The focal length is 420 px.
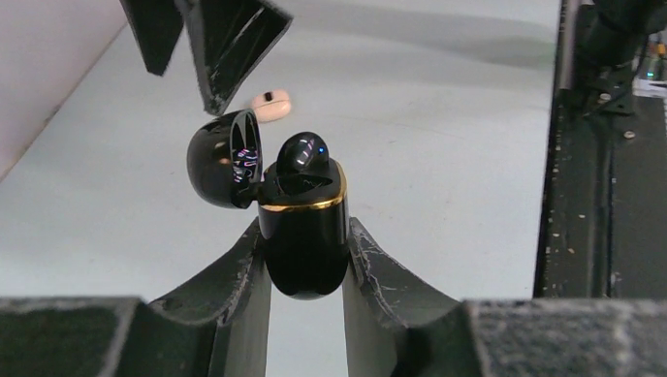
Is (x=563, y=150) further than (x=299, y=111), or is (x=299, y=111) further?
(x=299, y=111)

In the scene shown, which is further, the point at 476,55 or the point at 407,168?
the point at 476,55

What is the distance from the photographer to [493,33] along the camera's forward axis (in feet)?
2.044

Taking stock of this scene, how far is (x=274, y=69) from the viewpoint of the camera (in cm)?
63.0

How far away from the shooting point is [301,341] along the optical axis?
17.07 inches

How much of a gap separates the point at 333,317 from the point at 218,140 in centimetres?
37.8

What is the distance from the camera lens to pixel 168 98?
2.044 feet

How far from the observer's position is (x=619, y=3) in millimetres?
464

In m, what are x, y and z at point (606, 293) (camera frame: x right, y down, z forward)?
(0.271, 0.104, 0.428)

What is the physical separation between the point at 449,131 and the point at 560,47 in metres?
0.219

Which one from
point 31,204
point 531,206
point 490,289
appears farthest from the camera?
point 31,204

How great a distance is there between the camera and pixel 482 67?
0.593m

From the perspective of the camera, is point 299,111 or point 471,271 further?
point 299,111

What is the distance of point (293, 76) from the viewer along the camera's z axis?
619 millimetres

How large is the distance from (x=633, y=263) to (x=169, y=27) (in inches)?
19.32

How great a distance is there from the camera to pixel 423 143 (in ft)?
1.766

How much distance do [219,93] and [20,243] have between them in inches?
17.54

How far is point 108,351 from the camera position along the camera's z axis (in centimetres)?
3.6

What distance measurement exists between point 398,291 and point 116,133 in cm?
62.0

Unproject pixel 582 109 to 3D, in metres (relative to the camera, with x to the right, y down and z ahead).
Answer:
(0.314, -0.101, 0.536)

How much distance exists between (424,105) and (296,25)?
26.3cm

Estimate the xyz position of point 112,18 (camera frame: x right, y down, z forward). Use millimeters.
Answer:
(-393, -302, 711)

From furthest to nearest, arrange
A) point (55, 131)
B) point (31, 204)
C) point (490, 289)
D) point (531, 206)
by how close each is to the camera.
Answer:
point (55, 131), point (31, 204), point (531, 206), point (490, 289)
